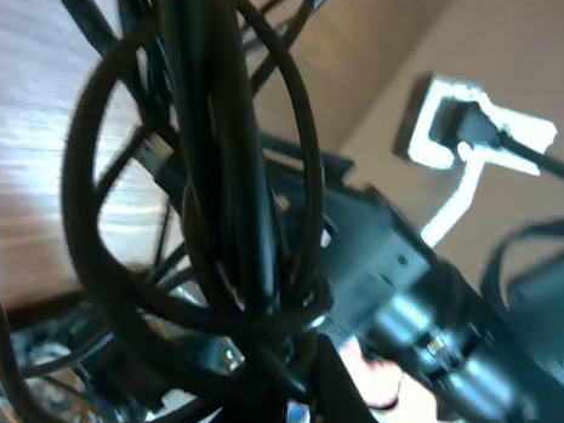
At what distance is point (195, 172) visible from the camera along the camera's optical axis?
83 mm

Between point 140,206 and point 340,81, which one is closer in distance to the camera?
point 140,206

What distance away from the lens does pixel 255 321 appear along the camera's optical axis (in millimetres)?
81

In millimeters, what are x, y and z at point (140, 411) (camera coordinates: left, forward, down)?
(137, 385, 194)

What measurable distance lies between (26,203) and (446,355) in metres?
0.317

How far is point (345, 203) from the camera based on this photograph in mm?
133

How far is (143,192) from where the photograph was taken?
42.1 cm

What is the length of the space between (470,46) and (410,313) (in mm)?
716

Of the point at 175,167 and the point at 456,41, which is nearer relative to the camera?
the point at 175,167

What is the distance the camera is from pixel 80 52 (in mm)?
264

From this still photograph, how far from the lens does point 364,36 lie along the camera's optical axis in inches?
21.79

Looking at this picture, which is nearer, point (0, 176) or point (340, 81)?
point (0, 176)

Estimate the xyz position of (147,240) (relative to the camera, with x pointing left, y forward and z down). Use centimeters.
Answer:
(16.6, 49.5, 3.6)

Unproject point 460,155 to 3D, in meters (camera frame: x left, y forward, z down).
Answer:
(-0.076, 0.163, -0.024)

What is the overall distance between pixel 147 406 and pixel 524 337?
34.5cm

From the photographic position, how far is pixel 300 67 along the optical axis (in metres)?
0.480

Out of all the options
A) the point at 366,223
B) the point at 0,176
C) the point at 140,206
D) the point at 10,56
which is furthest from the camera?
the point at 140,206

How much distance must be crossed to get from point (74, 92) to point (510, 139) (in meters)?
0.274

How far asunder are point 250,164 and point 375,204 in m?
0.067

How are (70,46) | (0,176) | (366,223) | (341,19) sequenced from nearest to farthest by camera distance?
(366,223) < (70,46) < (0,176) < (341,19)

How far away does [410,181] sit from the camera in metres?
0.782

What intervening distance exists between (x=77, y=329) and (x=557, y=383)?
1.447ft

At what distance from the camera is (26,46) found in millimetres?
236
